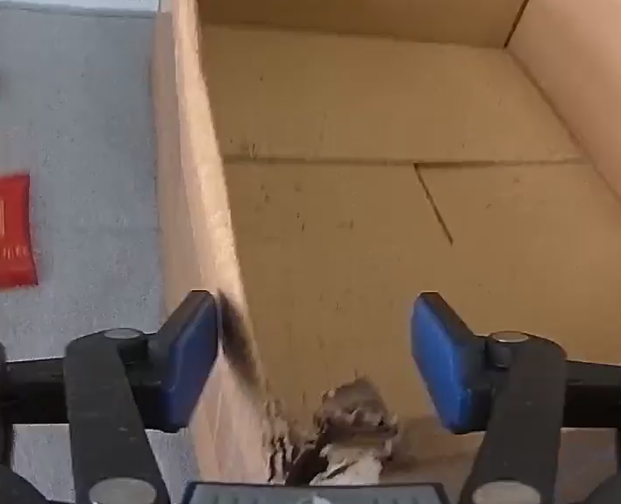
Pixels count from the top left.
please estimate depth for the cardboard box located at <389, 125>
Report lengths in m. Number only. 0.392
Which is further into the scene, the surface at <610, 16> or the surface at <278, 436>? surface at <610, 16>
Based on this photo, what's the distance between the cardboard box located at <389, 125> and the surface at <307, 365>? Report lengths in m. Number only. 0.177
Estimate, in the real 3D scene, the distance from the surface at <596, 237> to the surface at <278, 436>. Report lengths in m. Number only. 0.288
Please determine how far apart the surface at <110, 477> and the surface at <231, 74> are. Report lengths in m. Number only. 0.351
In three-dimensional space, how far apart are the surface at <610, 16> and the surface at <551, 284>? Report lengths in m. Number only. 0.189
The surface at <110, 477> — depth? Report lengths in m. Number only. 0.068
